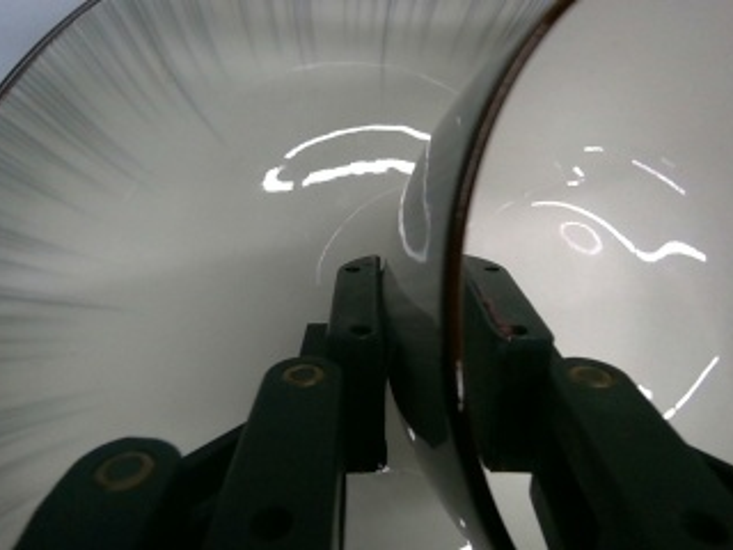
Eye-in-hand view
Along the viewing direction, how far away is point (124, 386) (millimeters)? It's 108mm away.
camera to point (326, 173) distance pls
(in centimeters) 12.6cm, roughly.
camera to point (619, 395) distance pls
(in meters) About 0.064m.
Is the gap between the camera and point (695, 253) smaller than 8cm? No.
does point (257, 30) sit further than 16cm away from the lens No.
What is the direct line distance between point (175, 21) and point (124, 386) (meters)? Somewhere around 0.078m.
